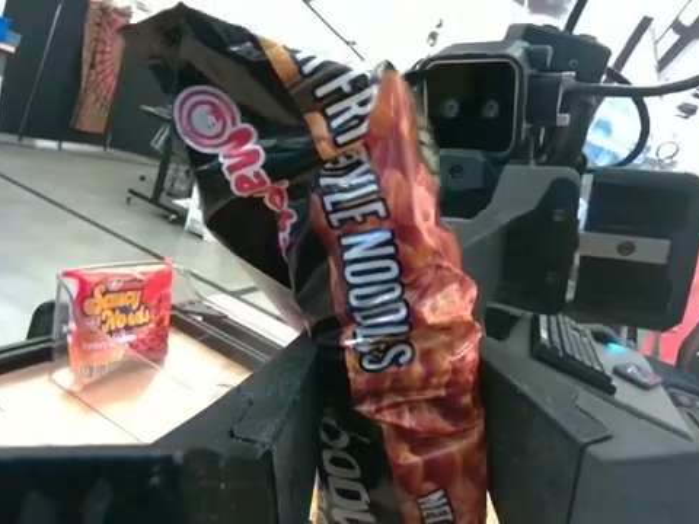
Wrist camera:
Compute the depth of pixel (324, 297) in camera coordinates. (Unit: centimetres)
8.5 centimetres, roughly.
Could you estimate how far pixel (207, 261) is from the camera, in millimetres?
3573 millimetres or so.
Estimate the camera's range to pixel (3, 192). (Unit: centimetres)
About 338.0 centimetres from the camera.
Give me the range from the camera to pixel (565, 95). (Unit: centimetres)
Around 23.5 centimetres.
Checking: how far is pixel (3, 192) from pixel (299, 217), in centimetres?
Somewhere around 415.8 centimetres.
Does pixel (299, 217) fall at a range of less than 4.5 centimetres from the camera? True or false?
false
